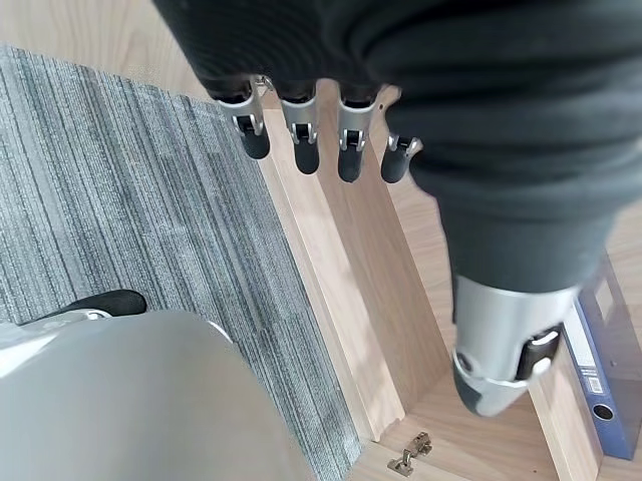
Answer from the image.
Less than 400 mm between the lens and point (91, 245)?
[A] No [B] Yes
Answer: A
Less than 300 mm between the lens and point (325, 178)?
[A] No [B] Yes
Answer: A
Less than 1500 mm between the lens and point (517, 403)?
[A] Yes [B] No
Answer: A
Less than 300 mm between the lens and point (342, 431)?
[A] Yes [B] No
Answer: B
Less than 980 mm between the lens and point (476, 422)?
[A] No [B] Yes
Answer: B
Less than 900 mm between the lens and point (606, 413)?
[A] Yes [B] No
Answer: A
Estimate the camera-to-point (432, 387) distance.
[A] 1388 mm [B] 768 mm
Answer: B
